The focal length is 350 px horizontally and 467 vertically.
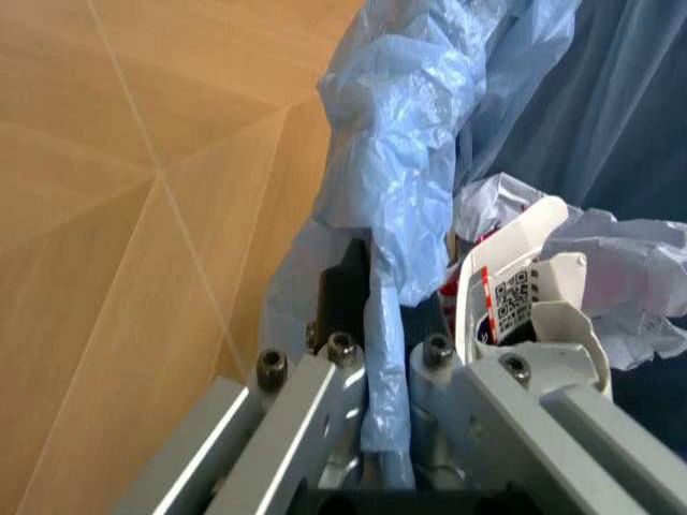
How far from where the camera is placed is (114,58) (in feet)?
1.768

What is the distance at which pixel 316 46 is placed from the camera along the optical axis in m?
0.617

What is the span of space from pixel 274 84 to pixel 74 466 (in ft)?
1.524

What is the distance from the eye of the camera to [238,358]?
1.368 feet

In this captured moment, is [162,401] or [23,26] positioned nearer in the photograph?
[162,401]

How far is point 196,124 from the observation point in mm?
521

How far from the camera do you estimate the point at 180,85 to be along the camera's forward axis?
0.542m

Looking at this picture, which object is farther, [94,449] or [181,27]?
[181,27]

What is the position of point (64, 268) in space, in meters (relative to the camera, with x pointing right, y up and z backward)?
(-0.337, -0.008, -0.420)

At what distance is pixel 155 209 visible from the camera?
0.464m

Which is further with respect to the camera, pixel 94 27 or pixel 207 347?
pixel 94 27

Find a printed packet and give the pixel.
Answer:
(526, 291)

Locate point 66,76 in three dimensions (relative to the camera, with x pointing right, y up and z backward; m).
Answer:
(-0.411, 0.206, -0.514)

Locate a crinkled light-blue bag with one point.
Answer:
(399, 161)

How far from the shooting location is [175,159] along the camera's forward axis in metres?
0.496

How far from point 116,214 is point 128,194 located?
0.082 ft

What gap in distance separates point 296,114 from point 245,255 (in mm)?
204

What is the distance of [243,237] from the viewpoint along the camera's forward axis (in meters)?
0.471

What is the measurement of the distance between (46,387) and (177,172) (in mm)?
245
